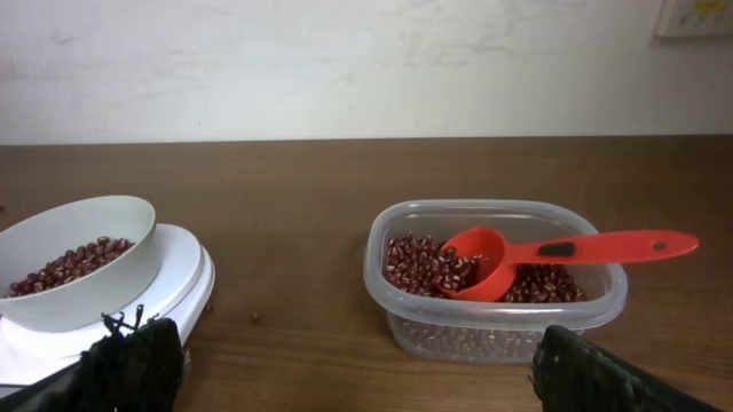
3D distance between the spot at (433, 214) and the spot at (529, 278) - 84 mm
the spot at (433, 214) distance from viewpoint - 298 mm
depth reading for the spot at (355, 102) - 588 mm
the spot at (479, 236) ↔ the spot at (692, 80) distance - 492 mm
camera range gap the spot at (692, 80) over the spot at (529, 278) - 259 mm
